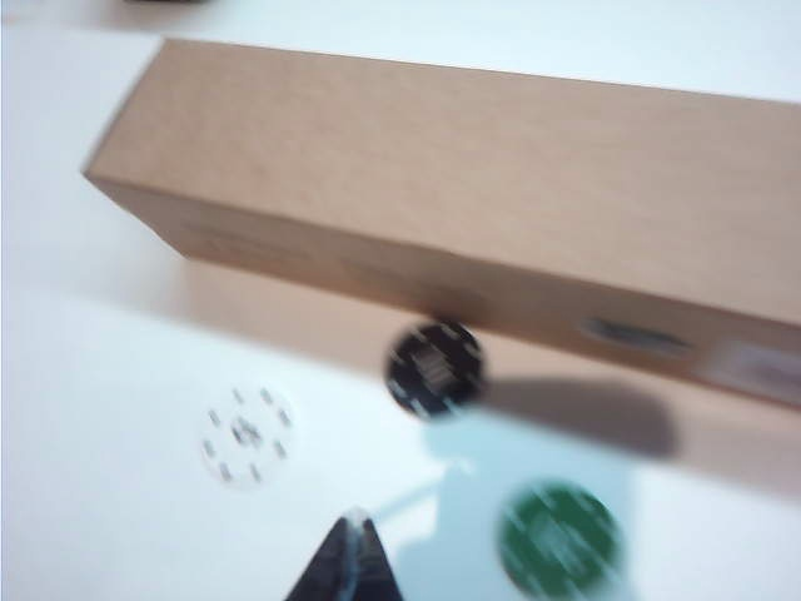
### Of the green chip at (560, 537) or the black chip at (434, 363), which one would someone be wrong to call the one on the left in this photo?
the green chip

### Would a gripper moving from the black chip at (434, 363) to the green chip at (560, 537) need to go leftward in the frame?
no

